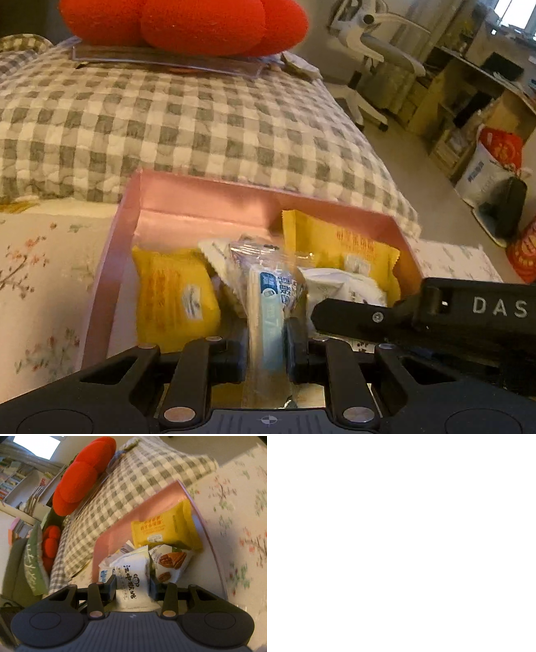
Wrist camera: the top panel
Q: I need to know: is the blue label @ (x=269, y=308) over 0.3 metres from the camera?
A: No.
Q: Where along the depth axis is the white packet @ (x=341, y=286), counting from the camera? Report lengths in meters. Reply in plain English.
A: Roughly 0.155 metres.
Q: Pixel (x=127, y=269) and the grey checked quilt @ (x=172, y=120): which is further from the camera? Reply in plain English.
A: I think the grey checked quilt @ (x=172, y=120).
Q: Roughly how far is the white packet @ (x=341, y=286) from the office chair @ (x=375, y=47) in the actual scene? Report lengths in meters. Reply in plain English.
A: My estimate is 1.467 metres.
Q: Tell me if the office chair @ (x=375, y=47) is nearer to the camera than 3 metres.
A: Yes.
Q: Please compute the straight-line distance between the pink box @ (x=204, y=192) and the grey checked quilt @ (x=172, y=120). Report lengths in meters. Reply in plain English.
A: I'd say 0.074 metres.
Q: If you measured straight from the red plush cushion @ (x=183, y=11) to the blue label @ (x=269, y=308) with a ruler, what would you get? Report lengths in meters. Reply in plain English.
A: Around 0.297 metres, point to point.
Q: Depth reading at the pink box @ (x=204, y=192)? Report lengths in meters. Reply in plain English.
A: The pink box @ (x=204, y=192) sits about 0.258 metres away.
